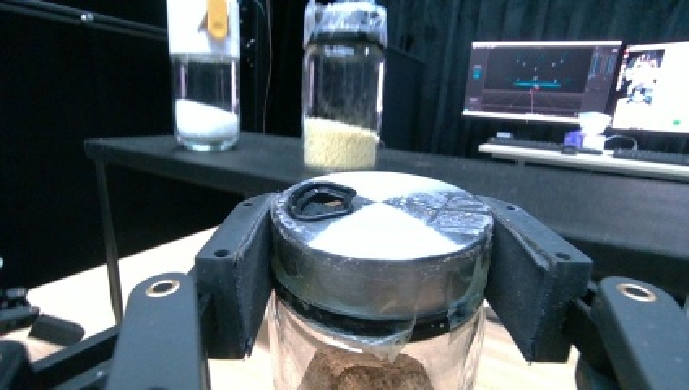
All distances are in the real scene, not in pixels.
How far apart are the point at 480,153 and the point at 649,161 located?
826mm

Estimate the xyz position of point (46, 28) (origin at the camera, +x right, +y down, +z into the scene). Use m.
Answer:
(-0.781, -0.437, 0.922)

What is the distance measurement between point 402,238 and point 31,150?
1.24 meters

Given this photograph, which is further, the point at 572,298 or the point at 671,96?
the point at 671,96

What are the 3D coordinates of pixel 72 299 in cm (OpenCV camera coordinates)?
(-35.1, 13.6, 45.3)

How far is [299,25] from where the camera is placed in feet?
4.83

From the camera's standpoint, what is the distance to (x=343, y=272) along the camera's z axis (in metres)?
0.07

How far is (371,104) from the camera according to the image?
0.24 m

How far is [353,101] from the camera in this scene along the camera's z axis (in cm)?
23.4

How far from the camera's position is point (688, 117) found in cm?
135.1

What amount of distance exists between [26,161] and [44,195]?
0.10 m

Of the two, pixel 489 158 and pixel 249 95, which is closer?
pixel 249 95

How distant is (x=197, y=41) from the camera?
0.29 meters

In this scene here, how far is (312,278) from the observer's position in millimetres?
72

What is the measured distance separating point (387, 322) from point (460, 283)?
1.7 centimetres

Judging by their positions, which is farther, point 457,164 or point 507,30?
point 507,30

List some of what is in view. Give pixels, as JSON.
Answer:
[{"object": "glass jar", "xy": [382, 260]}]

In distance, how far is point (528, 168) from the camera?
326 millimetres
